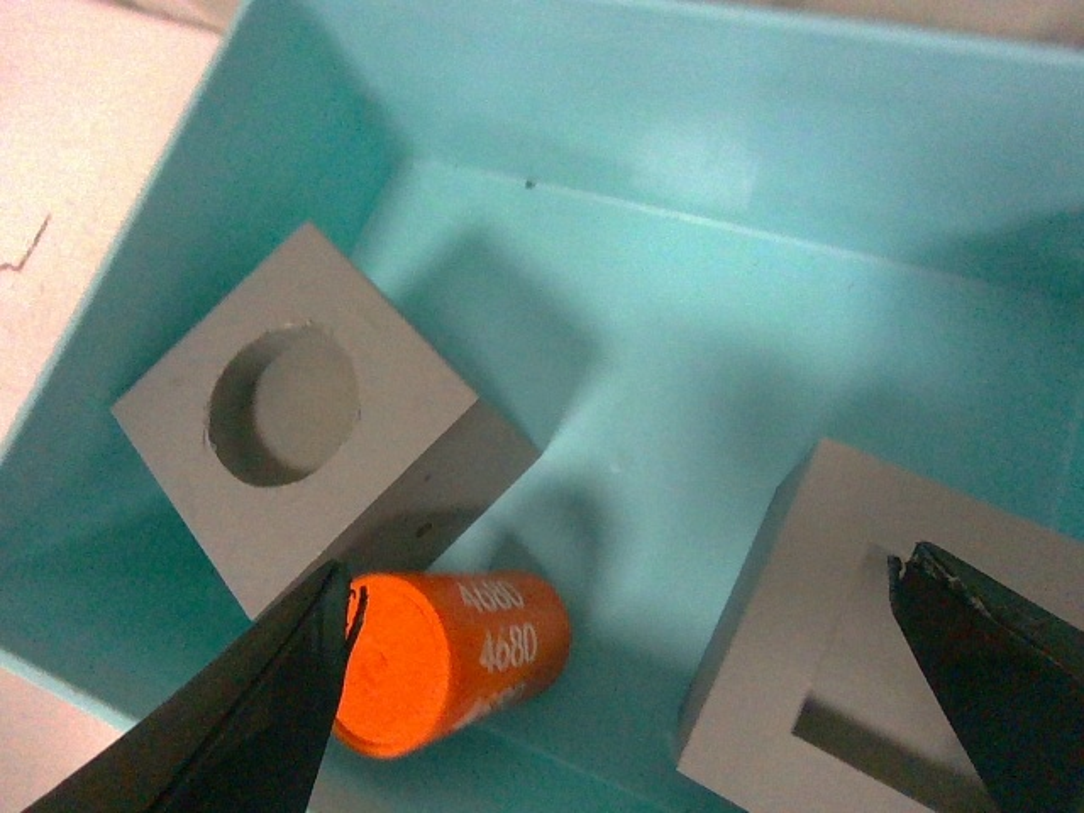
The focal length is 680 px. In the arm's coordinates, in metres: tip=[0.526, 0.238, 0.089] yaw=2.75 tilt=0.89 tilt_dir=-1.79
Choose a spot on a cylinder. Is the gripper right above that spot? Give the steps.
Cylinder: at (453, 647)
Going straight down, the gripper lands at: (644, 620)
Error right in the image: about -0.043 m
Error up in the image: about -0.011 m
Image right, in the arm's axes = (cos(yaw), sin(yaw)) = (cos(2.75), sin(2.75)) = (-0.924, 0.382)
Image up, in the arm's axes = (-sin(yaw), cos(yaw)) = (-0.382, -0.924)
Move = error right * image right + error up * image up = -0.043 * (-0.924, 0.382) + (-0.011) * (-0.382, -0.924) = (0.044, -0.006) m
New position = tip + move = (0.526, 0.238) + (0.044, -0.006) = (0.570, 0.232) m
Length of the move = sqrt(0.044^2 + (-0.006)^2) = 0.044 m
Lined up (within 0.02 m)? 0.044 >= 0.02, so no
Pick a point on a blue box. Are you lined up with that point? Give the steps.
Blue box: at (708, 237)
Going straight down, the gripper lands at: (644, 620)
Error right in the image: about 0.031 m
Error up in the image: about 0.153 m
Image right, in the arm's axes = (cos(yaw), sin(yaw)) = (cos(2.75), sin(2.75)) = (-0.924, 0.382)
Image up, in the arm's axes = (-sin(yaw), cos(yaw)) = (-0.382, -0.924)
Move = error right * image right + error up * image up = 0.031 * (-0.924, 0.382) + 0.153 * (-0.382, -0.924) = (-0.087, -0.130) m
New position = tip + move = (0.526, 0.238) + (-0.087, -0.130) = (0.439, 0.108) m
Length of the move = sqrt((-0.087)^2 + (-0.130)^2) = 0.156 m
Lined up (within 0.02 m)? 0.156 >= 0.02, so no
